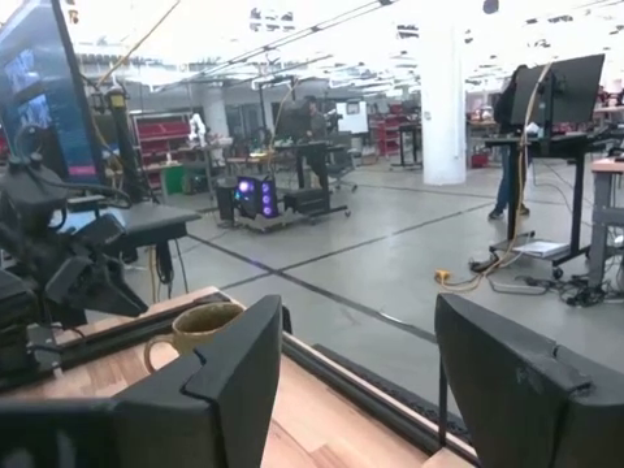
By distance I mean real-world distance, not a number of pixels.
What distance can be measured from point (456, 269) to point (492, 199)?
6.794ft

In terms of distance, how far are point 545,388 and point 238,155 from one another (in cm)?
512.8

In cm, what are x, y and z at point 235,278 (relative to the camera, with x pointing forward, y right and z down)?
(318.5, -57.0, 33.7)

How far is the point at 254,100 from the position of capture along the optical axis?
5.265 meters

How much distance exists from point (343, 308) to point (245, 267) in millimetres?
1139

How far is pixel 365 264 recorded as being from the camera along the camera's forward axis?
324.2 cm

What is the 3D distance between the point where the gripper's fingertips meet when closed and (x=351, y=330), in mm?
2256

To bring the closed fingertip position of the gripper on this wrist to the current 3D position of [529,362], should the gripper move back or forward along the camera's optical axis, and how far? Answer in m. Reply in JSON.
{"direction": "back", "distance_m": 0.042}

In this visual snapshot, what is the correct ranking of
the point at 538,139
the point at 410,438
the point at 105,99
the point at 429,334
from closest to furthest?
1. the point at 410,438
2. the point at 105,99
3. the point at 429,334
4. the point at 538,139

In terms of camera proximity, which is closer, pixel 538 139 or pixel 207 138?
pixel 538 139

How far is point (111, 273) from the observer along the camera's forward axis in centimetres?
53.8

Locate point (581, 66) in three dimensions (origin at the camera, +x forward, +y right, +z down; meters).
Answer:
(2.471, 1.610, -0.997)

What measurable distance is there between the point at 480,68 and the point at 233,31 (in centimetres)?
304.1

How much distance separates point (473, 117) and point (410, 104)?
844mm

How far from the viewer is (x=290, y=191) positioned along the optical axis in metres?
4.464

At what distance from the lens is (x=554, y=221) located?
3.507m

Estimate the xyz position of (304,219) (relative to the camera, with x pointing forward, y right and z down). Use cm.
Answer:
(467.3, -7.7, -16.4)

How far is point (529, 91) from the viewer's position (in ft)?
8.979

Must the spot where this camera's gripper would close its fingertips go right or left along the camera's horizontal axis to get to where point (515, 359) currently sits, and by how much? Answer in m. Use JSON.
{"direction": "right", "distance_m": 0.022}

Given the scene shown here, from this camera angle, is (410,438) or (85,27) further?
(85,27)

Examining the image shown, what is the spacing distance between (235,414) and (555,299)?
2.798m

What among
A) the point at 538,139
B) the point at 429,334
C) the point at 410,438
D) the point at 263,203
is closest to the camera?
the point at 410,438

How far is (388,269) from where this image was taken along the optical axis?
3.111 m

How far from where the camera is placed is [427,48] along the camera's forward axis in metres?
4.811

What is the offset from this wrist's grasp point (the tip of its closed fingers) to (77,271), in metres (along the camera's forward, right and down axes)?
(0.375, -0.280, 0.024)

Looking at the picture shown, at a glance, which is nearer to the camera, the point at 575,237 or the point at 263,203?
the point at 575,237

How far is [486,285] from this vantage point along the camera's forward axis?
269.6cm
